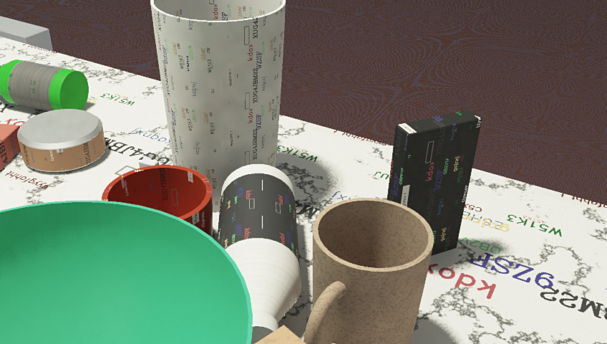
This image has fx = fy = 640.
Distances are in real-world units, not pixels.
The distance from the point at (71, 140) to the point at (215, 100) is 19.3 centimetres.
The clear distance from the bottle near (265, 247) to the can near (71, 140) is 17.5 centimetres.
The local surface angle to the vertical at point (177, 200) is 3 degrees.
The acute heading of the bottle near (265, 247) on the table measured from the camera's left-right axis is 87 degrees.
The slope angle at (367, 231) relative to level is 88 degrees.
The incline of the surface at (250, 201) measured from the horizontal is 9 degrees.
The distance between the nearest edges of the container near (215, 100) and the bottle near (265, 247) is 1.8 centimetres.
